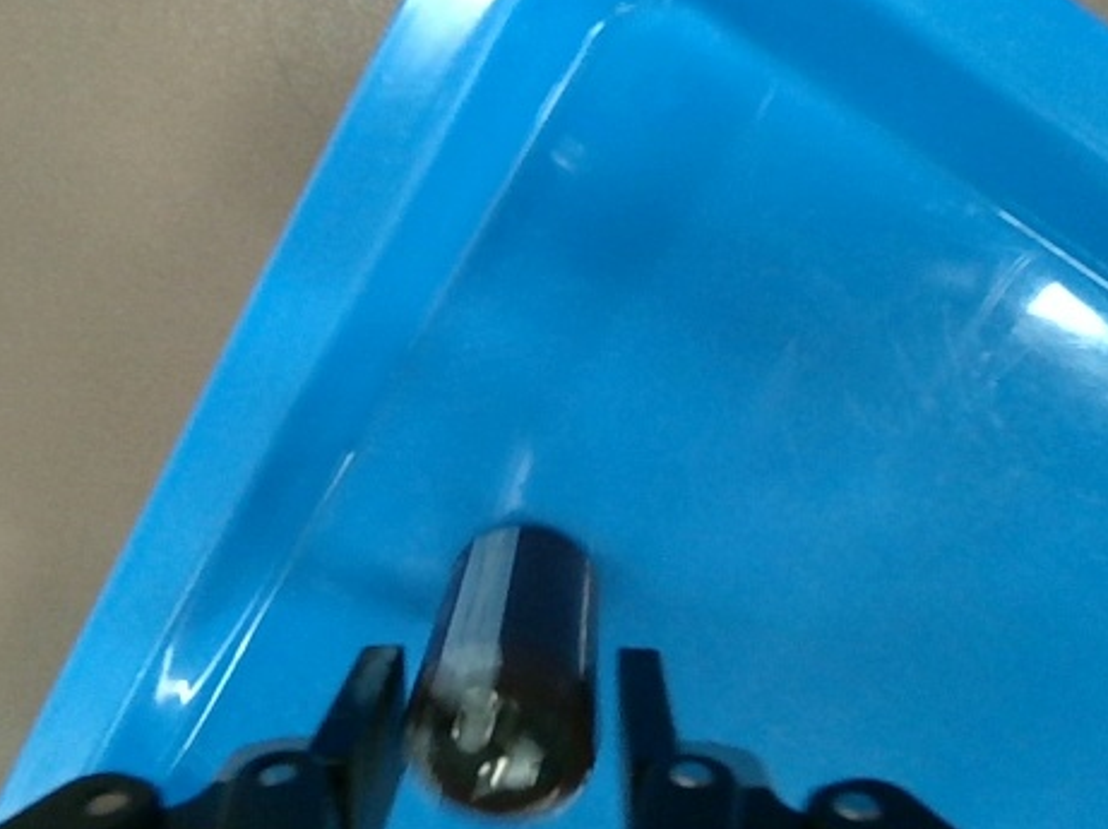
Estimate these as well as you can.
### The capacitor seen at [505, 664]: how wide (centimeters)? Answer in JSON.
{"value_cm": 2.8}

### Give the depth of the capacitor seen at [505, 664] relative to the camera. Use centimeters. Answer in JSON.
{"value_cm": 14.4}

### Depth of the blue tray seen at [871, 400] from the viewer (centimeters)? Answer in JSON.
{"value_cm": 17.2}

